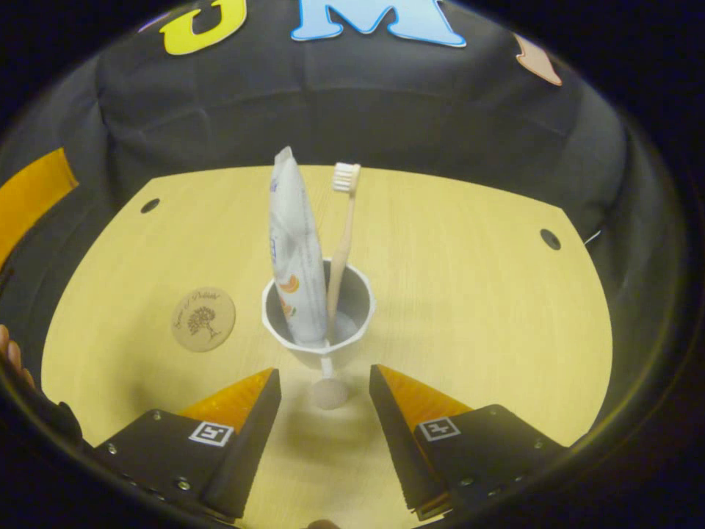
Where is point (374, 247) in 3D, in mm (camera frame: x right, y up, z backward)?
(31, 25, -319)

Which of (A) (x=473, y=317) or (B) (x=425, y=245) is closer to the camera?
(A) (x=473, y=317)

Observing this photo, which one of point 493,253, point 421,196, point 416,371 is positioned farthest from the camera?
point 421,196

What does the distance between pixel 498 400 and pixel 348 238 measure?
0.248 m

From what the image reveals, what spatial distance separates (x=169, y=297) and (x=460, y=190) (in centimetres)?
55.3

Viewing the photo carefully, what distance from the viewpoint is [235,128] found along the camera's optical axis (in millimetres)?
468

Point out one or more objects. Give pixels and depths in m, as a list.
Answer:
- toothpaste tube (295,250): 0.133 m
- toothbrush (339,266): 0.163 m
- wooden tabletop (476,308): 0.256 m

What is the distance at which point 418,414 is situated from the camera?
8.5 centimetres

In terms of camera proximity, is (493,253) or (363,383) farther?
(493,253)

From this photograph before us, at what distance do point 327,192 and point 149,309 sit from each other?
1.211 feet

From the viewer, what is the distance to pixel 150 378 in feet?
0.577

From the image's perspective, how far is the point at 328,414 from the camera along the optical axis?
0.180 m

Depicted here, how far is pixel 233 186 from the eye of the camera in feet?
1.413

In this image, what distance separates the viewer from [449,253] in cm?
31.4

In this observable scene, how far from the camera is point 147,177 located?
551mm

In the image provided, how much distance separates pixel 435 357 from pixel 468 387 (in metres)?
0.056

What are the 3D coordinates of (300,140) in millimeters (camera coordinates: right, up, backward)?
(-116, 343, -493)

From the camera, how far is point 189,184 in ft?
1.506
